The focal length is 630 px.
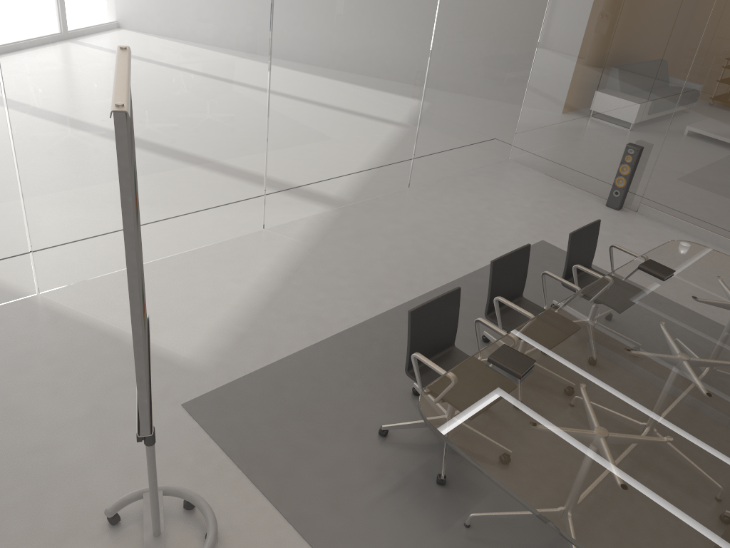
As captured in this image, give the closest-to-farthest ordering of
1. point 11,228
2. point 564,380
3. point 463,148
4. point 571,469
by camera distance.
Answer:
point 571,469 < point 564,380 < point 11,228 < point 463,148

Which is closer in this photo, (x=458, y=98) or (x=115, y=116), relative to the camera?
(x=115, y=116)

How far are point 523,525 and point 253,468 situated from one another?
4.58ft

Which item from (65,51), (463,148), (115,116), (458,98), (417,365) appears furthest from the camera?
(463,148)

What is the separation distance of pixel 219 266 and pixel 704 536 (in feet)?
12.0

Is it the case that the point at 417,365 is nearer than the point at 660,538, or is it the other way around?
the point at 660,538

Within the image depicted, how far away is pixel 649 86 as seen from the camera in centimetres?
644

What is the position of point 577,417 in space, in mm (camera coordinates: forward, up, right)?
(2817, -637, 945)

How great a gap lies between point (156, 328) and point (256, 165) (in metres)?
1.67

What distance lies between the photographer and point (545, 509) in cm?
235

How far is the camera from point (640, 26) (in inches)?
249

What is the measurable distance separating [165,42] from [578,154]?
483cm

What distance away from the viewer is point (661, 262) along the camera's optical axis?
425 cm

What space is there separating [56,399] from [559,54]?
6.10 metres

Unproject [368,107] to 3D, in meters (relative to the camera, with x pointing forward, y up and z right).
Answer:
(5.76, 1.52, 0.04)

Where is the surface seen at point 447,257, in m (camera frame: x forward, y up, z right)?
(5.49, 0.15, 0.72)

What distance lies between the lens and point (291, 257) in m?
5.17

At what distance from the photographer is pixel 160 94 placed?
4.30 metres

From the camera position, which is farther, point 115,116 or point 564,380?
point 564,380

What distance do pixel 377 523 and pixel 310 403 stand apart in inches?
34.7

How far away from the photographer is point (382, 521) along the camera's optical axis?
3078 millimetres

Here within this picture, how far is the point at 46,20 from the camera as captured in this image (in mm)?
3617

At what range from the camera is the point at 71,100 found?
391 cm
